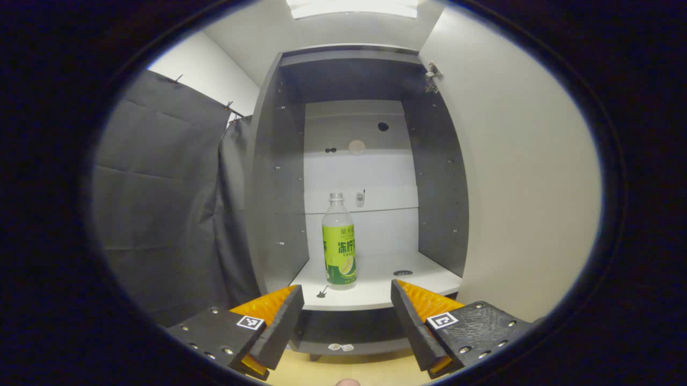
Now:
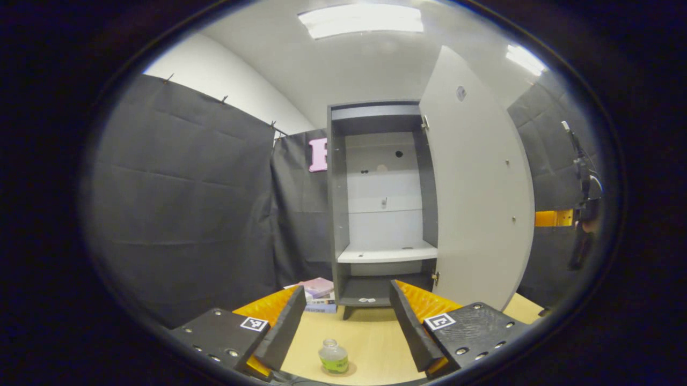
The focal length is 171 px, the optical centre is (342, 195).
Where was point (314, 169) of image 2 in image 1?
hidden
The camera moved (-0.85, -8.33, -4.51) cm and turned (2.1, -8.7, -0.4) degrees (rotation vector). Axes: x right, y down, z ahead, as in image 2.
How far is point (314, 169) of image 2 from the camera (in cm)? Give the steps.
Match in image 1: hidden, so can't triangulate
Estimated depth ≈ 85.4 cm
